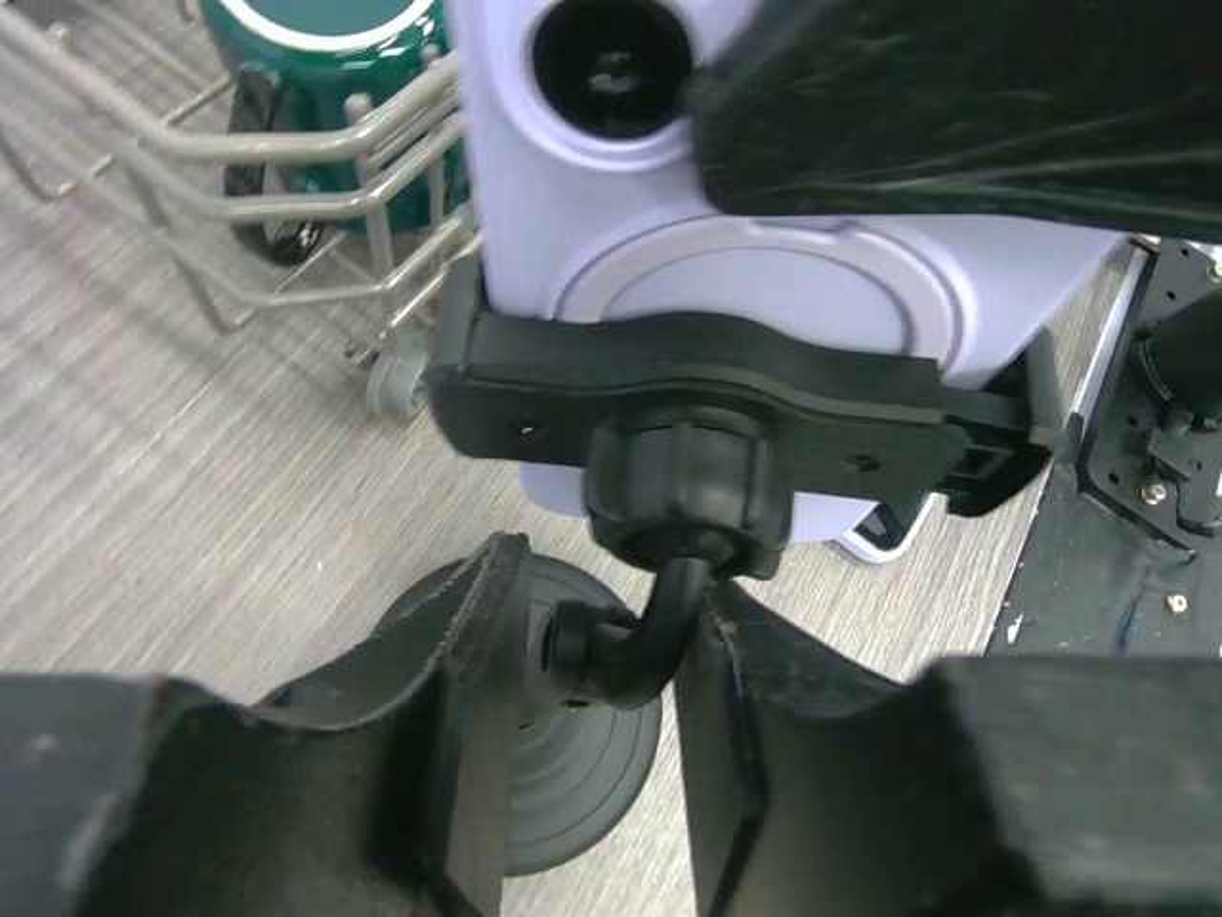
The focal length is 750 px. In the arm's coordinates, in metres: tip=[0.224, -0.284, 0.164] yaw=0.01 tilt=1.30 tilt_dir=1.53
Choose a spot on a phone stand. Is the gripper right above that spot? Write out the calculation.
Phone stand: pixel (707, 392)
Where the gripper would land: (595, 554)
Offset right in the picture ≈ 0.003 m
Offset up in the picture ≈ 0.002 m
Picture right, in the arm's axes = (cos(yaw), sin(yaw)) = (cos(0.01), sin(0.01)) = (1.000, 0.010)
Picture up, in the arm's axes = (-sin(yaw), cos(yaw)) = (-0.010, 1.000)
Move = offset right × picture right + offset up × picture up = 0.003 × (1.000, 0.010) + 0.002 × (-0.010, 1.000) = (0.003, 0.002) m
Target = tip + move = (0.224, -0.284) + (0.003, 0.002) = (0.227, -0.282) m
Length of the move = √(0.003² + 0.002²) = 0.004 m
Lined up (within 0.02 m)? 0.004 < 0.02, so yes
